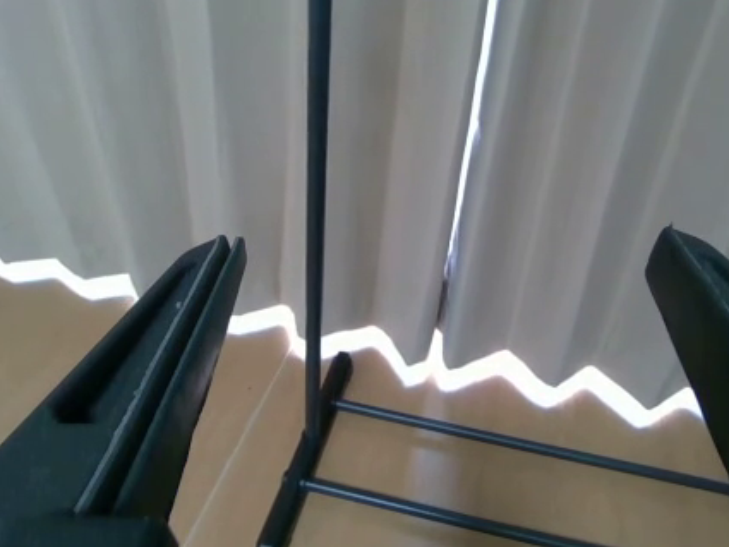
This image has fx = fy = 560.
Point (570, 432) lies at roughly 101 cm from the camera.
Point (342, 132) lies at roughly 86 cm from the camera.
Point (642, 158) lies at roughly 75 cm from the camera.
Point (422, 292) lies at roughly 99 cm from the camera.
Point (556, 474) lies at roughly 95 cm from the camera.
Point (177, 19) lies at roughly 84 cm from the camera.
